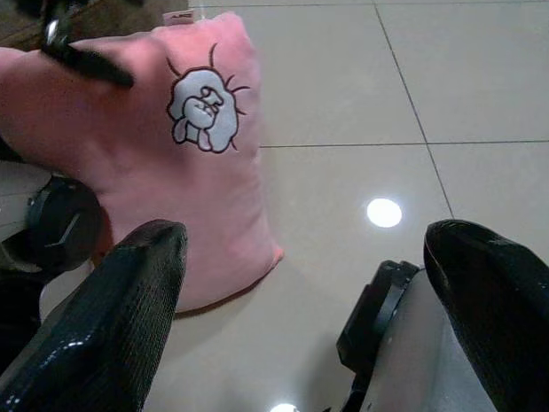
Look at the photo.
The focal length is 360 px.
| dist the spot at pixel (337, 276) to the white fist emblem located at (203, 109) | 0.338 m. |
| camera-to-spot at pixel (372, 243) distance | 0.588 m. |
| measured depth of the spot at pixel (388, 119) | 0.763 m. |
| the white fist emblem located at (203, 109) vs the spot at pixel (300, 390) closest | The white fist emblem located at (203, 109). |
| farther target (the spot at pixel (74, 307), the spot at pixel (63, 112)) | The spot at pixel (63, 112). |
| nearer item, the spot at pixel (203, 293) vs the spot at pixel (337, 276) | The spot at pixel (203, 293). |
